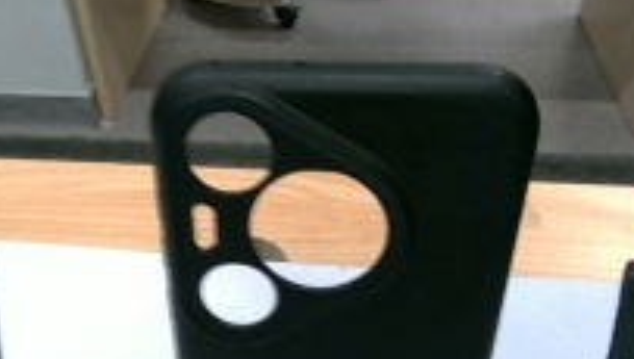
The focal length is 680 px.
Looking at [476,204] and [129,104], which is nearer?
[476,204]

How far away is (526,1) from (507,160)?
2005 millimetres

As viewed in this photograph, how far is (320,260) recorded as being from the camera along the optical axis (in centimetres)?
33.7

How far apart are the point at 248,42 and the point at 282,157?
1.750 metres

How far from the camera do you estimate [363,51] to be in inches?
70.70

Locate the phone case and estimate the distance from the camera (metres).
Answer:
(348,329), 0.155 metres

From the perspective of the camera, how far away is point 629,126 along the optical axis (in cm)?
153.1

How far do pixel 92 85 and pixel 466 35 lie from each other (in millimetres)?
971

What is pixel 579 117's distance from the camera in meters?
1.562

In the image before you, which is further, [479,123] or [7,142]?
[7,142]

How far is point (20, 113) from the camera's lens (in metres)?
1.516

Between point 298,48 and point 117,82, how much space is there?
1.601ft

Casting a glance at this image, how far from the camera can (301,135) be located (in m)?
0.134

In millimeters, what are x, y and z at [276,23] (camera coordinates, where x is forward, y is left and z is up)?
(1918, 117, 426)

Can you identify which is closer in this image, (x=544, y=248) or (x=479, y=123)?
(x=479, y=123)

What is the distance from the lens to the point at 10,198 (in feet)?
1.279

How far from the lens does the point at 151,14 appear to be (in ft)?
5.981

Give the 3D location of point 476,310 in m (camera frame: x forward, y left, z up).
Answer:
(0.152, -0.035, -0.029)
